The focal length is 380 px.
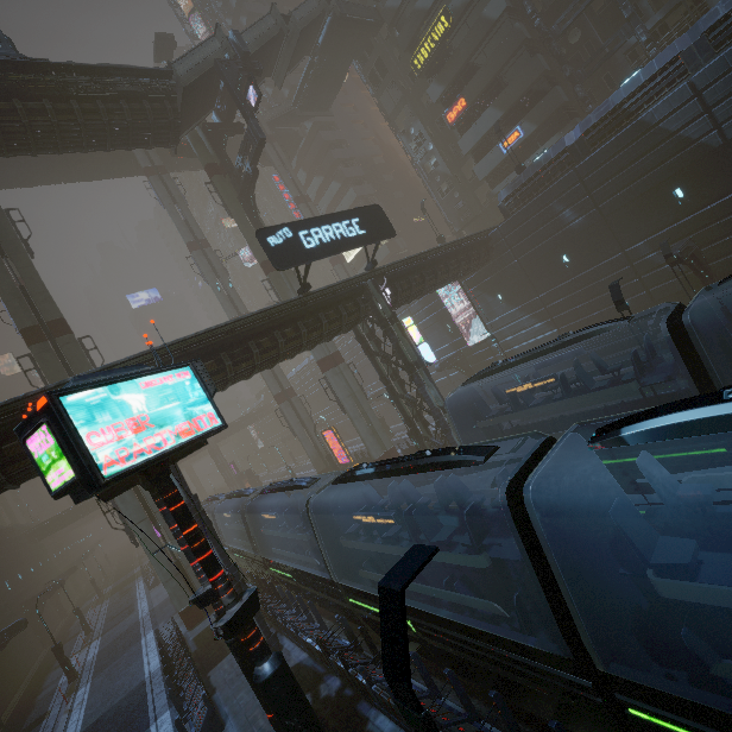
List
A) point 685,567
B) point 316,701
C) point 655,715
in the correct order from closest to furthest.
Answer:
point 685,567
point 655,715
point 316,701

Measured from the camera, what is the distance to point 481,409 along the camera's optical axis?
1466 cm

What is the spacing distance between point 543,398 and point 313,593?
11515 mm

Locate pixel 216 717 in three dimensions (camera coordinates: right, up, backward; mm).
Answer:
(-4671, -10981, -11711)

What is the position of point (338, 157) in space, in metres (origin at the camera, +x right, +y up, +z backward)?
(-3.94, 28.94, -53.09)

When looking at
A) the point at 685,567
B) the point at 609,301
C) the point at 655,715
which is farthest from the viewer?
the point at 609,301

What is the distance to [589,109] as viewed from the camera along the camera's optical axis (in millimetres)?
30414

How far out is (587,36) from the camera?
3053cm

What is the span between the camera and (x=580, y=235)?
25.2 metres

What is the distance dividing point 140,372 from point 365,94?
2784 inches

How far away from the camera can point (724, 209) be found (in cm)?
1999

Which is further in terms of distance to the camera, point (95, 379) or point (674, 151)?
point (674, 151)

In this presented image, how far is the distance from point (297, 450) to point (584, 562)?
71.8 m

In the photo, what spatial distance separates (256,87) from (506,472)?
28.6 meters

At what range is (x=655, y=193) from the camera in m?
21.8

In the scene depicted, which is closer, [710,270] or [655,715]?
[655,715]

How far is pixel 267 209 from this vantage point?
7825 centimetres

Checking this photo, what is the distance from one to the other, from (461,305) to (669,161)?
53.2 feet

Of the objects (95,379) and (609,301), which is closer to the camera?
(95,379)

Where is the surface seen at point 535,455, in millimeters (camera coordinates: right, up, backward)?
(2942, -1567, -6646)

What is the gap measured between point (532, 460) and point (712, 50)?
24.6m

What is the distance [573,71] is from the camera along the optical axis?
30.6m

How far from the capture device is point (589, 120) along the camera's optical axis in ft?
75.5
